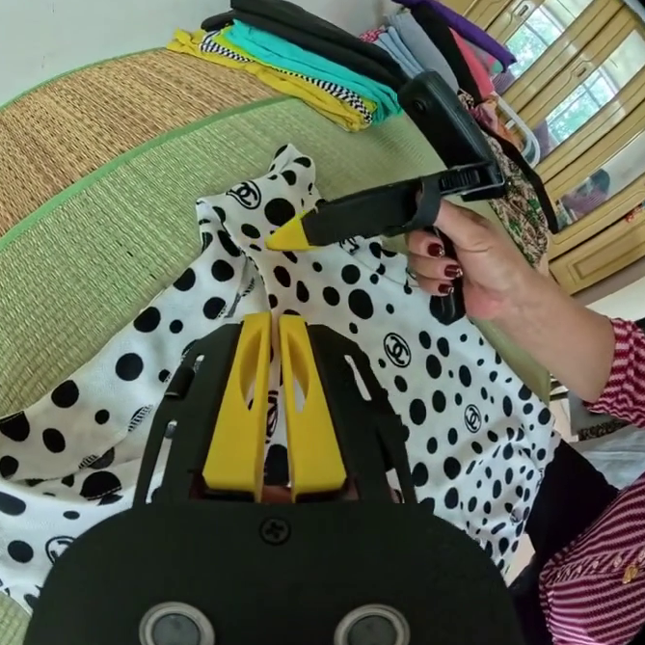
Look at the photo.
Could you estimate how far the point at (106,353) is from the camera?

14.2 cm

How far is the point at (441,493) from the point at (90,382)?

34.4 cm

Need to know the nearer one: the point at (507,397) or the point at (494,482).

the point at (494,482)

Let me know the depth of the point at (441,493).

25.2 cm

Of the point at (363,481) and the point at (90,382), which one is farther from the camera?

the point at (90,382)

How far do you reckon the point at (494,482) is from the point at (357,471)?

38.0 cm

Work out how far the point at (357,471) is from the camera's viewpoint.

6.5 cm

